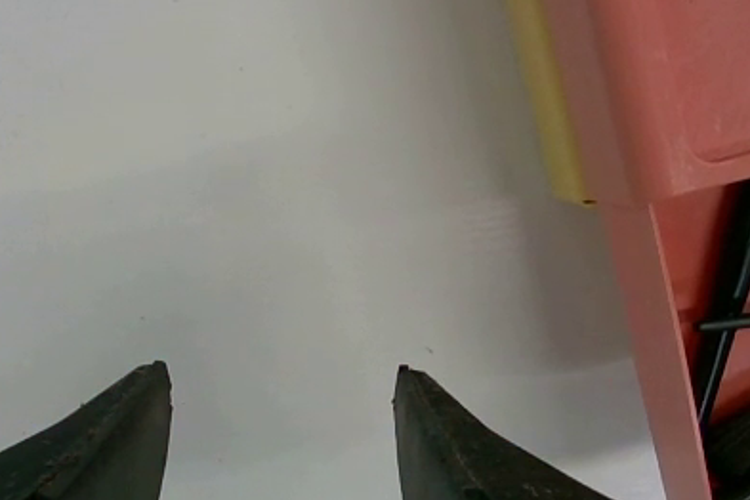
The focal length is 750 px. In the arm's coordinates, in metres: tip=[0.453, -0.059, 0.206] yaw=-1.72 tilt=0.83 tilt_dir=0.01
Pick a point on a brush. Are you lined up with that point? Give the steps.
Brush: at (737, 439)
Spot straight below the gripper: (370, 304)
Offset right in the image: about 0.125 m
Offset up in the image: about -0.037 m
Image right, in the arm's axes = (cos(yaw), sin(yaw)) = (cos(-1.72), sin(-1.72)) = (-0.149, -0.989)
Image up, in the arm's axes = (-sin(yaw), cos(yaw)) = (0.989, -0.149)
Move = offset right * image right + offset up * image up = 0.125 * (-0.149, -0.989) + (-0.037) * (0.989, -0.149) = (-0.055, -0.118) m
Target = tip + move = (0.453, -0.059) + (-0.055, -0.118) = (0.398, -0.177) m
Length of the move = sqrt((-0.055)^2 + (-0.118)^2) = 0.130 m
Lined up (within 0.02 m)? 0.130 >= 0.02, so no
